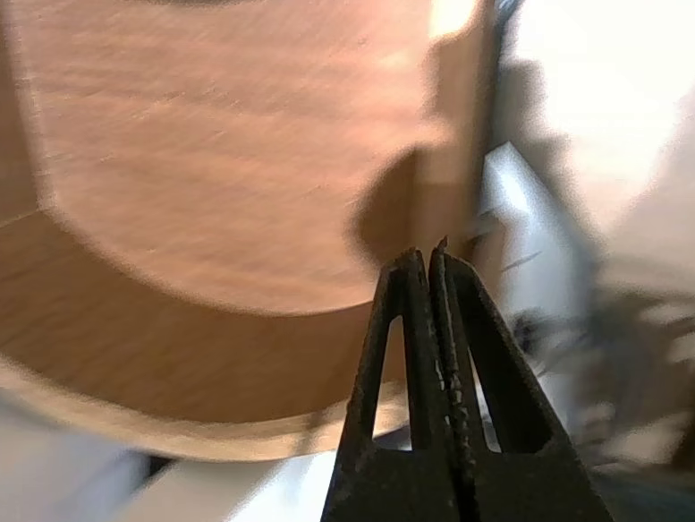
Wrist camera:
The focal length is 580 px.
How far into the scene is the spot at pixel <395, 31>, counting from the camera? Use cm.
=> around 26.6 cm
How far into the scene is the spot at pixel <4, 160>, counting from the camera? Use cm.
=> around 33.7 cm
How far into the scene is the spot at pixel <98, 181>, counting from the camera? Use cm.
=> around 36.0 cm
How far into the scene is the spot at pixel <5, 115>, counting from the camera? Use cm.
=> around 33.4 cm
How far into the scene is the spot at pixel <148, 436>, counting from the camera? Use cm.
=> around 27.5 cm
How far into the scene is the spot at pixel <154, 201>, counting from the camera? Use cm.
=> around 35.2 cm
